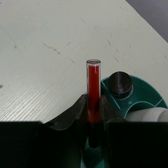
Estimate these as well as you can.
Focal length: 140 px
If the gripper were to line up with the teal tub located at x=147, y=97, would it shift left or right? Right, I think.
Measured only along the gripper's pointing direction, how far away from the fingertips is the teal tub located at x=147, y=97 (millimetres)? Looks like 42 millimetres.
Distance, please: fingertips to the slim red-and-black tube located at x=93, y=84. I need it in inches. It's 0.9 inches.
